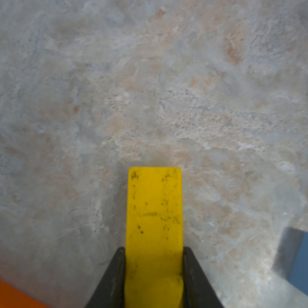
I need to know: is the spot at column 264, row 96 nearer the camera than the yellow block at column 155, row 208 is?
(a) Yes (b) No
(b) No
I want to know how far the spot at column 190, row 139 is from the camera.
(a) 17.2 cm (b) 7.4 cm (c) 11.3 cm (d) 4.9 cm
(c) 11.3 cm
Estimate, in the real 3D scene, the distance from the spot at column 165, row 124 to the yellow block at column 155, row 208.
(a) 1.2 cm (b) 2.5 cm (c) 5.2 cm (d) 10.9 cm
(c) 5.2 cm
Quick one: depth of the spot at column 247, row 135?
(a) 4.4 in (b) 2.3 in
(a) 4.4 in
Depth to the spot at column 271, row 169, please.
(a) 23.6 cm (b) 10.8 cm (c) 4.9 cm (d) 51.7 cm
(b) 10.8 cm
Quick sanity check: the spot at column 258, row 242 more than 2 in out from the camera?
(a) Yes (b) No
(a) Yes
